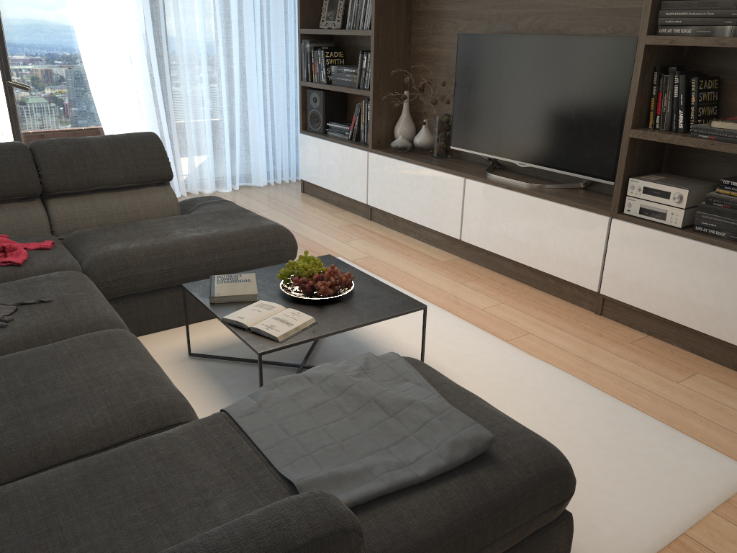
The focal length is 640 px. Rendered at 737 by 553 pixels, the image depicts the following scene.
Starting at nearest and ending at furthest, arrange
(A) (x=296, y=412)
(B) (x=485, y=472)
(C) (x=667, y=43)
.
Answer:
(B) (x=485, y=472)
(A) (x=296, y=412)
(C) (x=667, y=43)

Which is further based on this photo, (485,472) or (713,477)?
(713,477)

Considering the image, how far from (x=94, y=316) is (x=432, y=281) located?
1959 millimetres

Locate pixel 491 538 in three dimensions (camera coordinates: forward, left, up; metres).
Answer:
(1.35, -0.26, -0.55)

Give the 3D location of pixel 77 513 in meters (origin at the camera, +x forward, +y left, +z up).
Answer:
(1.26, 0.58, -0.47)

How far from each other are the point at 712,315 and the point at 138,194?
2.81m

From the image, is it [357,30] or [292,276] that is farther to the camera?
[357,30]

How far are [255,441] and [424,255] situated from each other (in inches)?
105

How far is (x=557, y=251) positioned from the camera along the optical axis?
131 inches

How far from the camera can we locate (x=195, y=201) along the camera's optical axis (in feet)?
11.9

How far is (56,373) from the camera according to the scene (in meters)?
1.76

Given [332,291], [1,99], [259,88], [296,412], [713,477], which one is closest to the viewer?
[296,412]

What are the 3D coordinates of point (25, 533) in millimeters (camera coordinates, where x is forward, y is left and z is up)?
(1211, 651, -487)

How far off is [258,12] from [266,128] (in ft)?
3.06

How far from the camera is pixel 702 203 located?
107 inches

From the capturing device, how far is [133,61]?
4632 mm

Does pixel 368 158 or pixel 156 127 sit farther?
pixel 156 127

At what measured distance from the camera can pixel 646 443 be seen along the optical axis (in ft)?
7.16

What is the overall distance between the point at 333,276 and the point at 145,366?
2.87 ft

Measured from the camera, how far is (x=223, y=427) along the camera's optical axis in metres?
1.53

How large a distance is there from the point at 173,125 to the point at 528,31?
2.80 metres

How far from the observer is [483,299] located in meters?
3.37

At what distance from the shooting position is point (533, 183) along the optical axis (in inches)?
141
